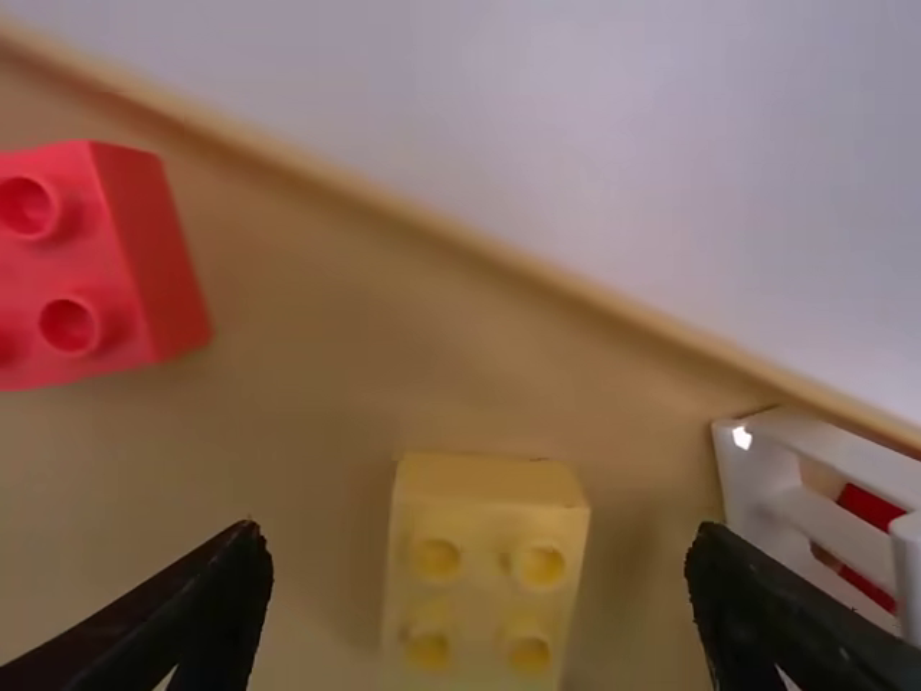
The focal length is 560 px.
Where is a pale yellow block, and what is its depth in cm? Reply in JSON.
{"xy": [487, 531], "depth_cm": 9.2}
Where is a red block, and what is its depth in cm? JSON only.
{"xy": [101, 295], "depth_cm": 8.1}
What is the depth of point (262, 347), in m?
0.103
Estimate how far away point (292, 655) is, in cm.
11.9
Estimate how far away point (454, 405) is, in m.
0.106
